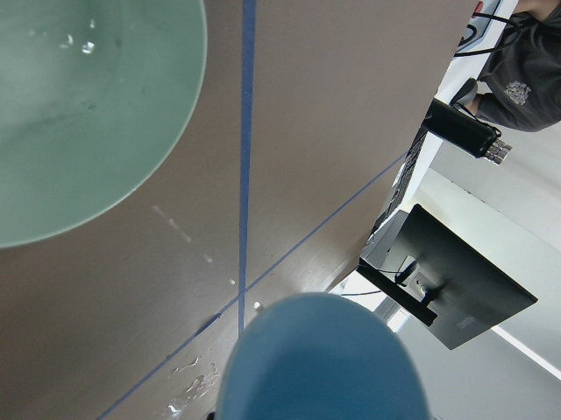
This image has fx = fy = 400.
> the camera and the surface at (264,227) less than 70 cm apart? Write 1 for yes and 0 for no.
1
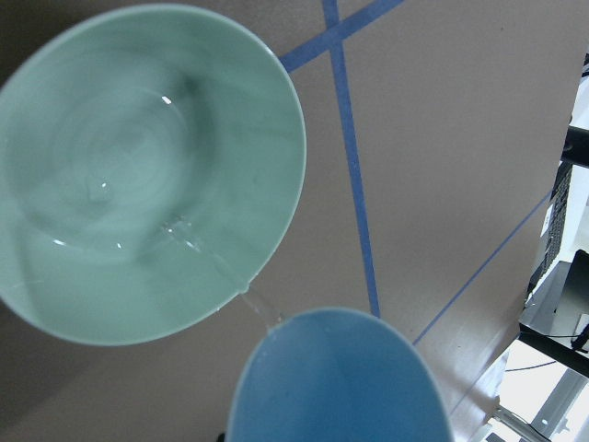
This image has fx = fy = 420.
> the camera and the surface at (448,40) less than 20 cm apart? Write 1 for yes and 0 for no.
0
